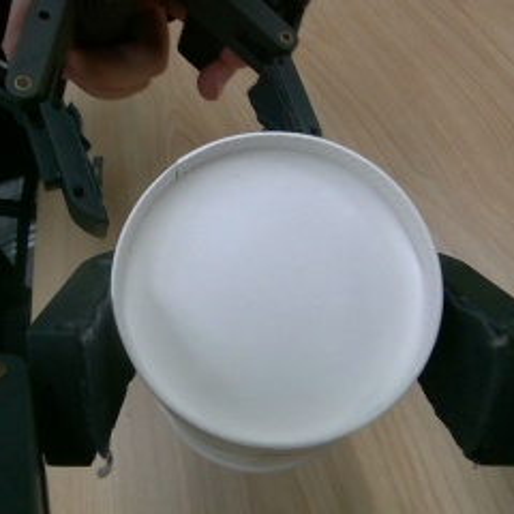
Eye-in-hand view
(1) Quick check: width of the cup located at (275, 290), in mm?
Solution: Probably around 53 millimetres.
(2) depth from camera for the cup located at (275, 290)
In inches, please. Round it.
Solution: Looks like 3 inches.
